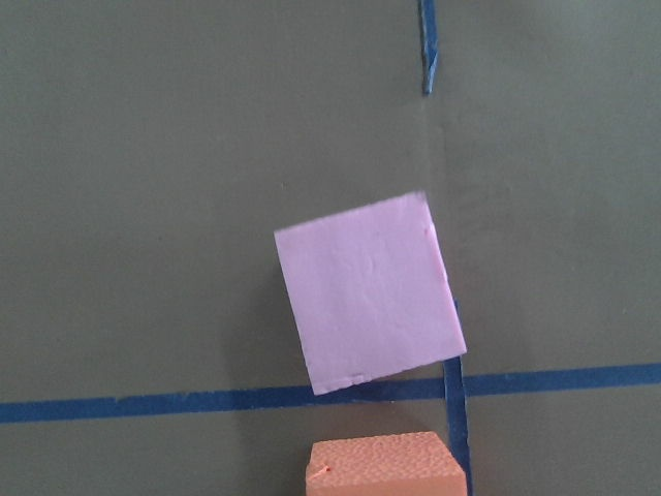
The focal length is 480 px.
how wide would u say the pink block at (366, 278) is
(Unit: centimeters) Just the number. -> 6.1
